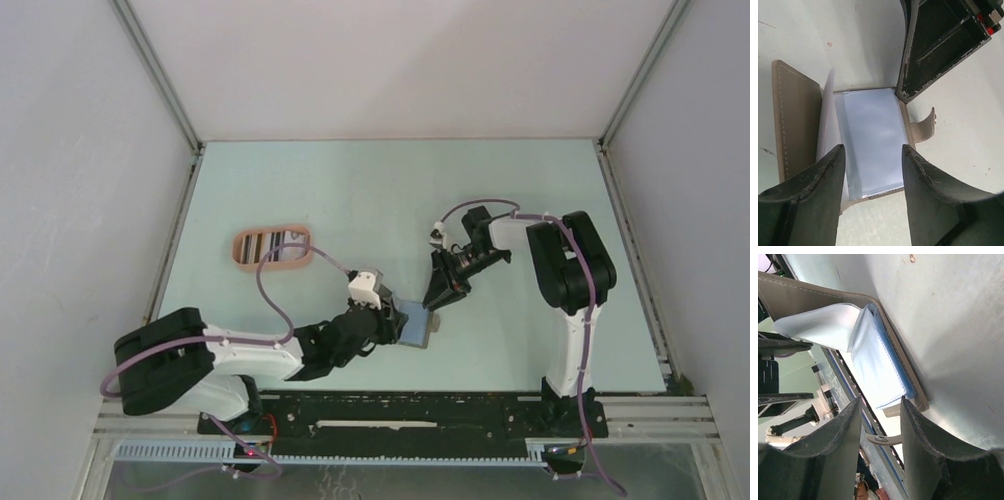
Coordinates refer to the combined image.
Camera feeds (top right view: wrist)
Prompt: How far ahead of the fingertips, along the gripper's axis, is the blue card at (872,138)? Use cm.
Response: 4.1

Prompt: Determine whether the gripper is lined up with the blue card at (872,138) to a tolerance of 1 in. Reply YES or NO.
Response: NO.

